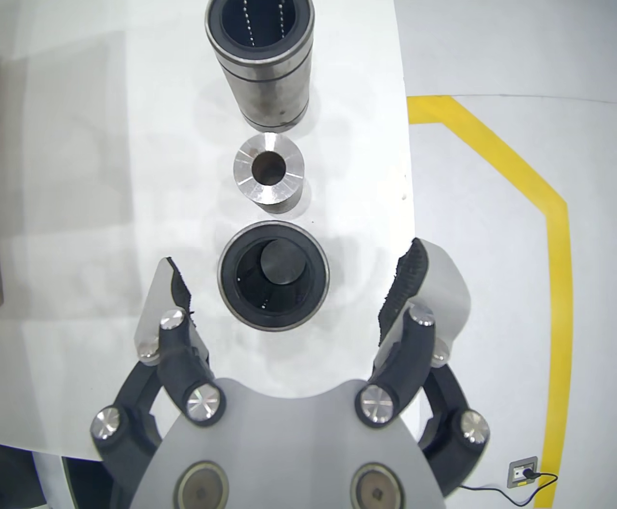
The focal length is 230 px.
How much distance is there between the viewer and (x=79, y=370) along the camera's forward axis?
180 millimetres

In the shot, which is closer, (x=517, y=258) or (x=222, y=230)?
(x=222, y=230)

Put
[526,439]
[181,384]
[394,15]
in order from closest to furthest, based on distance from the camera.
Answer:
1. [181,384]
2. [394,15]
3. [526,439]

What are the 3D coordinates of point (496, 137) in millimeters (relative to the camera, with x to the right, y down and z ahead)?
(692, -373, 740)

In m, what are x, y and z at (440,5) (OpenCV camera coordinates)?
(0.533, -0.895, 0.757)

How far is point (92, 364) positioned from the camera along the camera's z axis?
179 mm

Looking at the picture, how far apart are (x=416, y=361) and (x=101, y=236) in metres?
0.225

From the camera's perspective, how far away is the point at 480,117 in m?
0.743

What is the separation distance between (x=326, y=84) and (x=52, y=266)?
26.3 centimetres

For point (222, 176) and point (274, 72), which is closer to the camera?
point (274, 72)

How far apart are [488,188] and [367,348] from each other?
873 millimetres

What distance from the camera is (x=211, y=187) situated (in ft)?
0.568

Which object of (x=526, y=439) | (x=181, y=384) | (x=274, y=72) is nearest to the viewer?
(x=181, y=384)

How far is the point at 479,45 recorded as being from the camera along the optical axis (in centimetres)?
74.2

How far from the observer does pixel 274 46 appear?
0.328 ft

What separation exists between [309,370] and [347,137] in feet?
0.587

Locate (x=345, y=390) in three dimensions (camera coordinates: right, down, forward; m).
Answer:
(0.012, 0.039, 0.059)

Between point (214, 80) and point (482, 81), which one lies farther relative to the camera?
point (482, 81)

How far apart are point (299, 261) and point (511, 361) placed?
102.5 centimetres

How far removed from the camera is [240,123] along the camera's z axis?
171 mm

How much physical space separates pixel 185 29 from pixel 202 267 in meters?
0.188

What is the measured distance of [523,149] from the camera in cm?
73.5

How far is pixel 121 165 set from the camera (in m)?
0.175
